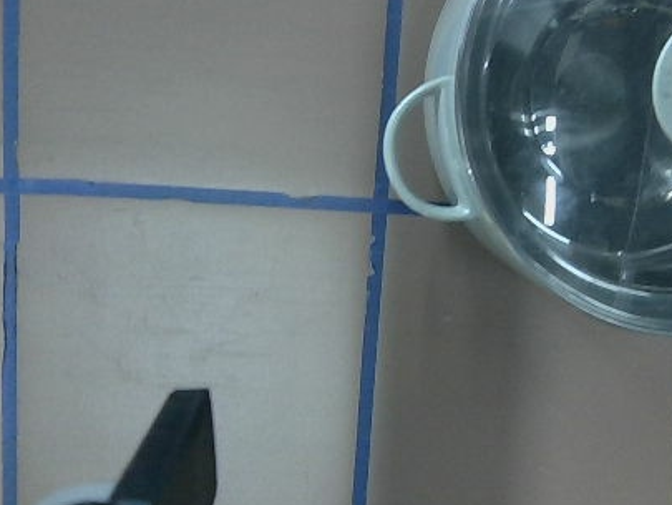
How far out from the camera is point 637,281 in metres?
0.413

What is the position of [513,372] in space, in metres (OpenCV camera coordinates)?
(0.122, 0.083, 0.530)

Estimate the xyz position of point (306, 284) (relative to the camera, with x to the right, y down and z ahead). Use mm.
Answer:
(-20, 21, 523)

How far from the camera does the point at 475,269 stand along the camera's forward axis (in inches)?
20.40

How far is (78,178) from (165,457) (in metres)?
0.425

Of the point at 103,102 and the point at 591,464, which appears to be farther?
the point at 591,464

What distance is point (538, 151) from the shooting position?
0.464 meters

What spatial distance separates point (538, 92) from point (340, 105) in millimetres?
126

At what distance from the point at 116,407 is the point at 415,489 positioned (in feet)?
0.695

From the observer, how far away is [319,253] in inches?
20.42

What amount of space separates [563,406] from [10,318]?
377 millimetres

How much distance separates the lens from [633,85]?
1.494 ft

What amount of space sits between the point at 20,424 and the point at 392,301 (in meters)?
0.264

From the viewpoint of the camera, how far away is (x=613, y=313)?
0.381 m

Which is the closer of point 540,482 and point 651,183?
point 651,183

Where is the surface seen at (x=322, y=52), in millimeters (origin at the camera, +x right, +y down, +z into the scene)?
(-8, -128, 495)

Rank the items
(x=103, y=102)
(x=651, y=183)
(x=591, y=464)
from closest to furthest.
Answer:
(x=651, y=183) < (x=103, y=102) < (x=591, y=464)

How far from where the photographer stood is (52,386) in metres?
0.539

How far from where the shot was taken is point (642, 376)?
0.528 meters

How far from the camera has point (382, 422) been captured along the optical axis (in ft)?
1.765

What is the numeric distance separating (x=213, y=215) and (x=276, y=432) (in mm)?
155

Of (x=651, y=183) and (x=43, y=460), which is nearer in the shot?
(x=651, y=183)

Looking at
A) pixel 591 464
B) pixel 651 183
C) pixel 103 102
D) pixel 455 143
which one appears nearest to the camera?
pixel 455 143
